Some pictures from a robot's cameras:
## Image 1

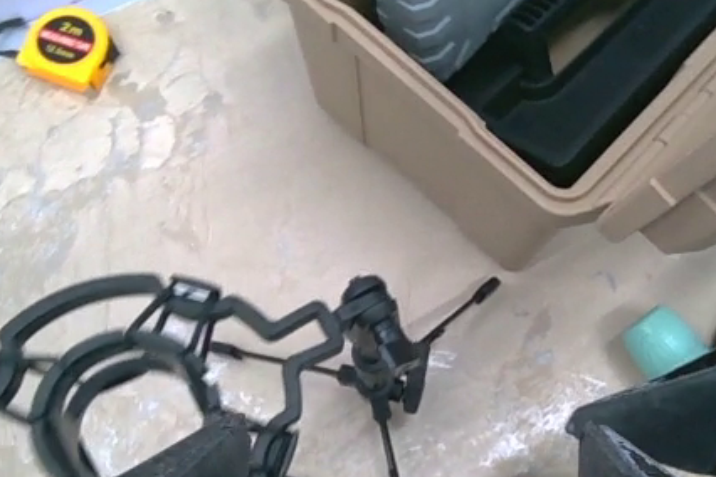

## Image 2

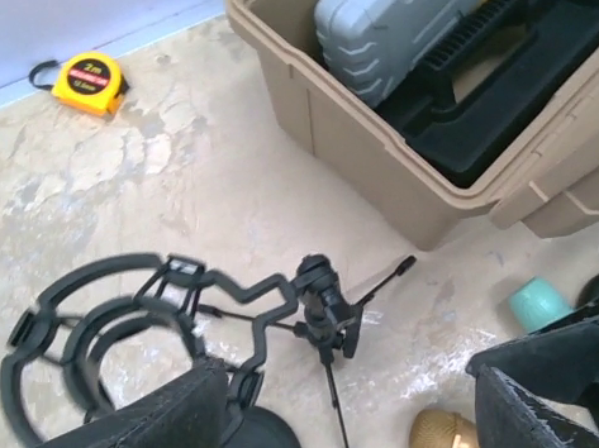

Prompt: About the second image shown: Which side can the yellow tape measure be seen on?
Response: left

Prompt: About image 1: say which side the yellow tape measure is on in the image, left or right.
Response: left

